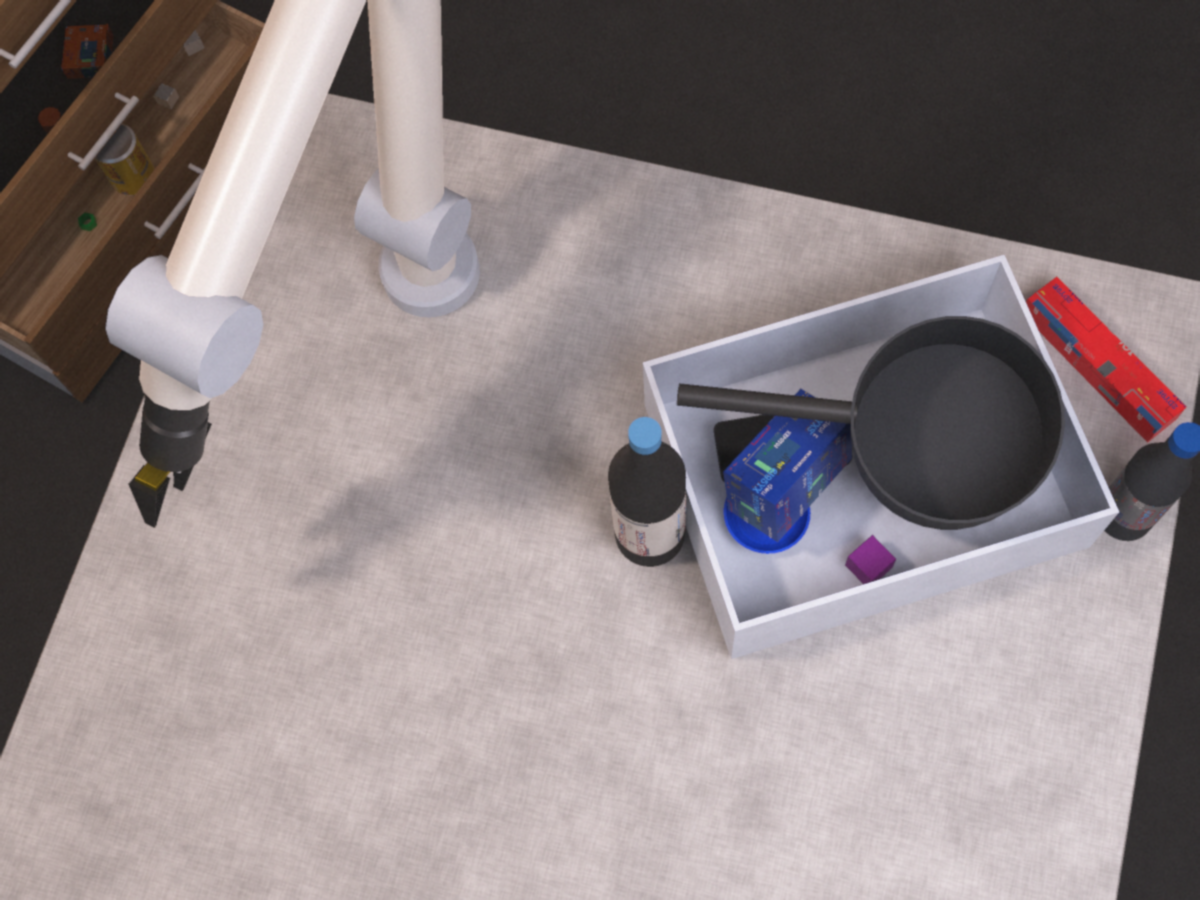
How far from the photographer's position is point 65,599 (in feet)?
5.674

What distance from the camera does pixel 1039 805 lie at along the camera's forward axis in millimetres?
1608

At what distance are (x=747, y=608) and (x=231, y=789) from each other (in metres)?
0.567

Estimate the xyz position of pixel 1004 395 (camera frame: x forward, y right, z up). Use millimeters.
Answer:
(1630, 412, 55)

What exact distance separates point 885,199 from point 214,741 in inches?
61.78

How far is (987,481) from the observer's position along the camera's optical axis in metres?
1.621

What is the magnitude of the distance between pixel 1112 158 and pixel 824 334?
1255mm

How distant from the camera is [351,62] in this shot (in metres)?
2.879

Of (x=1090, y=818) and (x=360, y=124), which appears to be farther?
(x=360, y=124)

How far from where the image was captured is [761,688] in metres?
1.662

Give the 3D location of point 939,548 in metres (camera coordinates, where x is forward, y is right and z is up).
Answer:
(1.703, 0.361, -0.105)

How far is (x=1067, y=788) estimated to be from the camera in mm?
1613

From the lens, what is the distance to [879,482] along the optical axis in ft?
5.366

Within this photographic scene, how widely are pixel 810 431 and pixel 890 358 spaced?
11.0 centimetres

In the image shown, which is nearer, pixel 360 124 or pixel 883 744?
pixel 883 744

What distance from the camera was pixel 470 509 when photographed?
1745 mm
